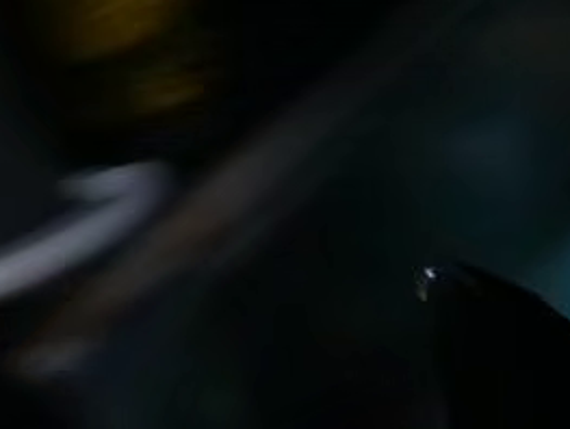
point [189, 11] behind point [267, 295] (depth): 5.7 centimetres.
point [395, 92]/point [152, 336] closer to camera: Point [152, 336].
point [120, 375] depth value: 31.1 centimetres.
spatial distance point [280, 204] to point [267, 295]: 4.0 centimetres.
point [280, 204] camera distance: 35.7 centimetres.
point [57, 187] distance to camera: 31.7 centimetres.
